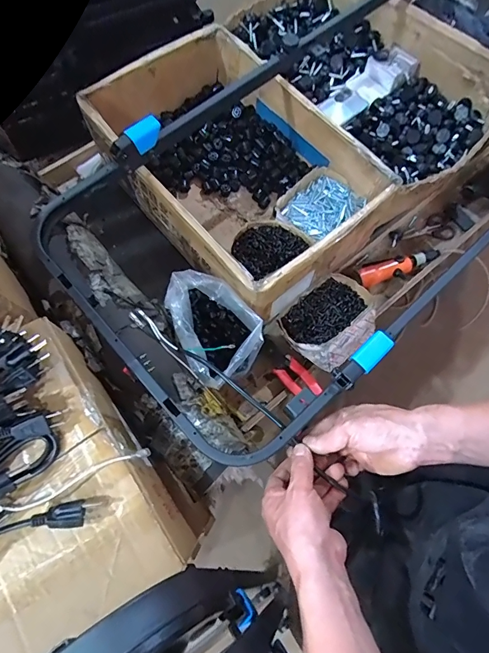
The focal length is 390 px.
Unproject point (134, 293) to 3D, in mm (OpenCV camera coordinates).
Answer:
(-172, -52, 617)

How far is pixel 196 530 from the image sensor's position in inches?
21.71

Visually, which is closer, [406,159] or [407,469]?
[407,469]

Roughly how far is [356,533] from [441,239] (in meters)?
0.667

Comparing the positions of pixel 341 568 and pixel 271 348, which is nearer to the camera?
pixel 341 568

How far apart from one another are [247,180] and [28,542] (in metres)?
0.756

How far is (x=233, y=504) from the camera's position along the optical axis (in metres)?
1.237

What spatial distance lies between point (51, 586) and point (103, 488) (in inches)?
4.04

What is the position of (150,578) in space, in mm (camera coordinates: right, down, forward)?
(-96, 259, 404)

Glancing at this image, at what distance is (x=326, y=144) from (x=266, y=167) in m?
0.146

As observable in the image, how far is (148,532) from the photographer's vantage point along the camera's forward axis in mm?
415

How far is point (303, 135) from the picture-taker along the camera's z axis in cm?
82.0

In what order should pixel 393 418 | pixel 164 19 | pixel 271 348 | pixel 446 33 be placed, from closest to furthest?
pixel 393 418 < pixel 271 348 < pixel 446 33 < pixel 164 19

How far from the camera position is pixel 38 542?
1.355ft

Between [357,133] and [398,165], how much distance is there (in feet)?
0.385

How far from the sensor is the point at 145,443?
0.557 m

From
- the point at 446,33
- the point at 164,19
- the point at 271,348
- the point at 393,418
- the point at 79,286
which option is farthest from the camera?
the point at 164,19

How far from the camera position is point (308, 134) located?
80.5 centimetres

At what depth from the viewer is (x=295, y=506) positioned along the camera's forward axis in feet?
1.395

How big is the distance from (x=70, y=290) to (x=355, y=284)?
19.87 inches

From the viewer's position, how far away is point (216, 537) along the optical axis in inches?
47.04

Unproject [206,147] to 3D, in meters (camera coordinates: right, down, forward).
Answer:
(-0.083, -0.392, 0.865)

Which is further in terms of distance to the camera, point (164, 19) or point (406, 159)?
point (164, 19)
